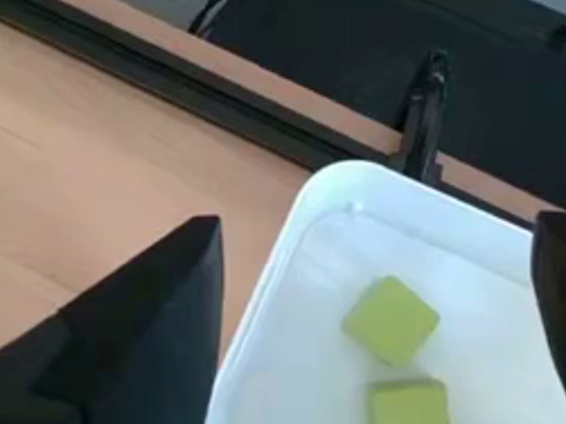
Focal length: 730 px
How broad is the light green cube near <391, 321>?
3.2 cm.
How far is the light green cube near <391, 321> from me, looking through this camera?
32.5 cm.
